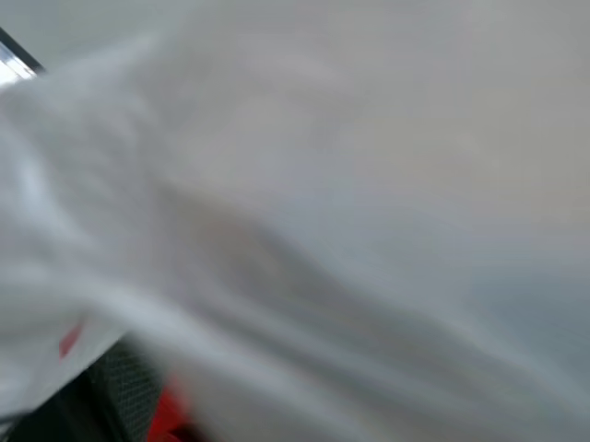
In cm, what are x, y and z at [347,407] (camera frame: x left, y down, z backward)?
(-1.5, 5.0, -9.8)

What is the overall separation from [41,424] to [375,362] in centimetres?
7.8

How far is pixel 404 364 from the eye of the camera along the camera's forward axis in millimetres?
100

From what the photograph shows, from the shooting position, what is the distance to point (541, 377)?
0.113 metres

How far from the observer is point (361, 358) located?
0.337 ft

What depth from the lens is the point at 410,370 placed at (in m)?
0.099

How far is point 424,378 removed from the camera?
9.7 centimetres

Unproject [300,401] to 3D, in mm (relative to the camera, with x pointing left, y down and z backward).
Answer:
(-3, 49, -98)

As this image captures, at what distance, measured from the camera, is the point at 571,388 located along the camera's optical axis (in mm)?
113

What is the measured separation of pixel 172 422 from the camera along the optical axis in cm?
9.4

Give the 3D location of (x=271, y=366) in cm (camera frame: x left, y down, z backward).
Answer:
(0.5, 4.2, -10.4)

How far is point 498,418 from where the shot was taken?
96mm

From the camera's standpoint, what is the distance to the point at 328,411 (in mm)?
97
